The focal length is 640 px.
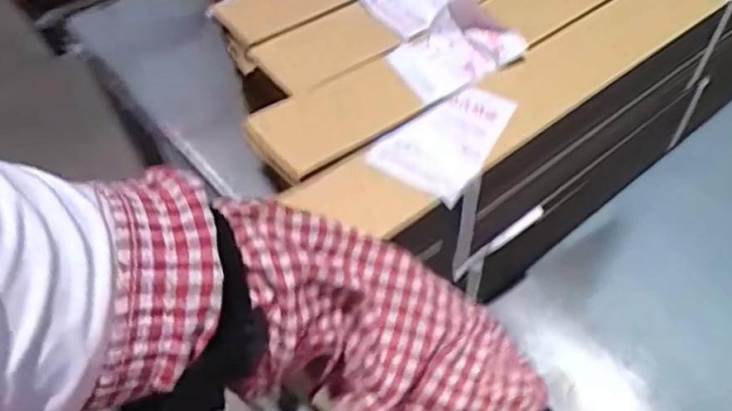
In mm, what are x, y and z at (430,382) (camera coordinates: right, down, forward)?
(34, 91, 337)

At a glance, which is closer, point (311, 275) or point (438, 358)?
point (311, 275)

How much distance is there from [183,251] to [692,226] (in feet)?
2.014

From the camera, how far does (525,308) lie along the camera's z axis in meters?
0.650

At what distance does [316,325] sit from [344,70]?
0.891 ft

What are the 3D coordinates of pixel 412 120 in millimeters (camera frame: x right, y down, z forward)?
(37, -67, 497)

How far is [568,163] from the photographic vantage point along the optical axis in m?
0.562

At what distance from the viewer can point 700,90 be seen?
680 millimetres

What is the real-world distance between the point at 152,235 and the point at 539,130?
31.1 centimetres

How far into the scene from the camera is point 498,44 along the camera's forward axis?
0.526 metres

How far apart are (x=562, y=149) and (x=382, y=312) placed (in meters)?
0.270

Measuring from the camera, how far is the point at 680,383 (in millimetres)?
631

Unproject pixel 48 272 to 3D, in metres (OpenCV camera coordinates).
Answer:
(-0.105, 0.022, 0.231)

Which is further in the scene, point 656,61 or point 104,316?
point 656,61

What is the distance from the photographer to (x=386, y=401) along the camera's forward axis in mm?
330

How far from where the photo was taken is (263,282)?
29.8 cm

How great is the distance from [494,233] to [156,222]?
1.150 ft

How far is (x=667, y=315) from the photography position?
2.139 ft

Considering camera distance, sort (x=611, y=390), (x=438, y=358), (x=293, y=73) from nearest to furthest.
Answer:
(x=438, y=358), (x=293, y=73), (x=611, y=390)

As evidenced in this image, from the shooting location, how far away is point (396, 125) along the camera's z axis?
493 millimetres

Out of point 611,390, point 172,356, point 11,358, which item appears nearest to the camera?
point 11,358

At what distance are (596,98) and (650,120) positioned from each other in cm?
17.0

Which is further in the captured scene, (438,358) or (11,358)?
(438,358)
